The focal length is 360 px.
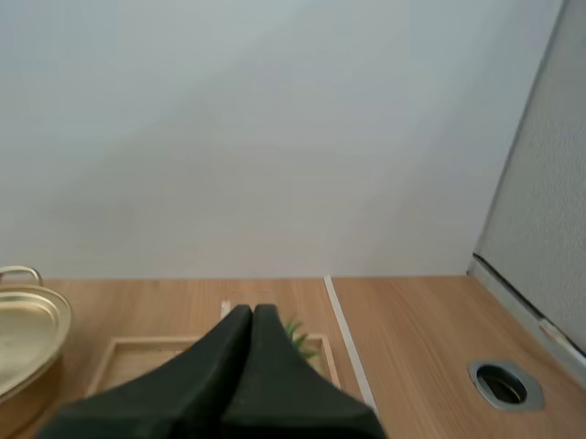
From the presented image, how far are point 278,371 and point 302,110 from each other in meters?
0.435

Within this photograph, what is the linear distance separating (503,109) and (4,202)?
0.705 meters

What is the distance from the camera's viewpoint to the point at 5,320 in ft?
1.198

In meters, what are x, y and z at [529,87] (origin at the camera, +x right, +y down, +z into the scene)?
(0.332, -0.193, 0.498)

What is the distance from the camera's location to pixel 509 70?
481 millimetres

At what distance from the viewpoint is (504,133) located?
1.720 ft

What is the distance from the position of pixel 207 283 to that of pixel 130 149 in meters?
0.229

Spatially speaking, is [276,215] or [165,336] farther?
[276,215]

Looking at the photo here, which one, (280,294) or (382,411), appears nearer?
(382,411)

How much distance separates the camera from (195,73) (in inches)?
16.91

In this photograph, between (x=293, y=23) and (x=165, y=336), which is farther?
(x=165, y=336)

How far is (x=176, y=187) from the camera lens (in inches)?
19.41

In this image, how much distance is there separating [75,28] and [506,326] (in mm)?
684

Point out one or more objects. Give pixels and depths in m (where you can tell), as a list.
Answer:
- leaves (297, 339)
- tray (120, 351): 0.416 m
- grey panel (540, 165): 0.500 m

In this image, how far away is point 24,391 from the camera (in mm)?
317

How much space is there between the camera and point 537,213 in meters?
0.510

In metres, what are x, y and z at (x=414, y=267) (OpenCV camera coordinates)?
(0.207, 0.078, 0.617)

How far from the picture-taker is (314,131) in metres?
0.482
